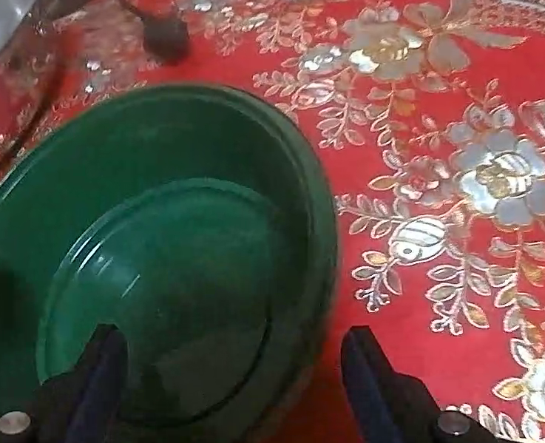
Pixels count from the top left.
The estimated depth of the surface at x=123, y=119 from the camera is 204 mm.
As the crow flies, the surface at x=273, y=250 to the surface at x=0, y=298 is 132 mm.
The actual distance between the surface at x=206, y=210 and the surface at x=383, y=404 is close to 147 mm.
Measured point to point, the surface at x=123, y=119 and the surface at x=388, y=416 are 176 mm apart.
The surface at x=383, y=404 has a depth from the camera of 87 mm.
